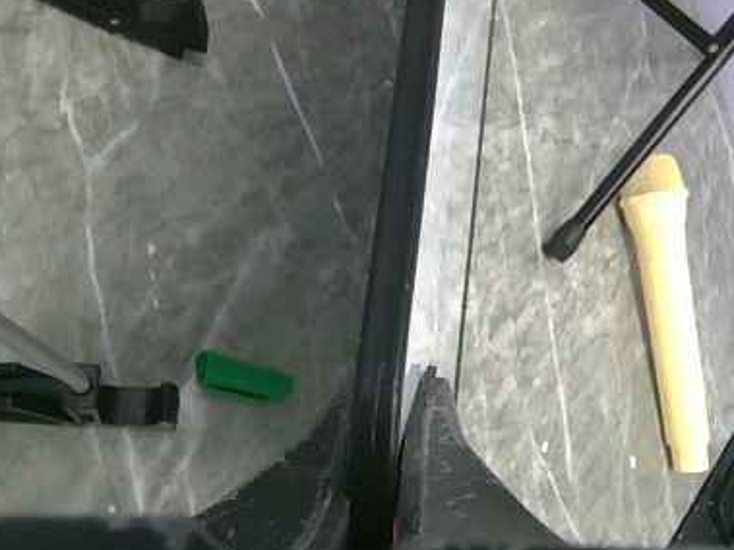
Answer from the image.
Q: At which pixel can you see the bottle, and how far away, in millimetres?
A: I can't find the bottle in this picture.
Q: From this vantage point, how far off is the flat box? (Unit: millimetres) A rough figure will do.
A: I can't find the flat box in this picture.
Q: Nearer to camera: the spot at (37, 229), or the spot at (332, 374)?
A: the spot at (37, 229)
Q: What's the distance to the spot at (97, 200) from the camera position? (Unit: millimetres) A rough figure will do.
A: 283 mm
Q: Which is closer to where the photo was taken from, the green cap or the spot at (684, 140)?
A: the green cap
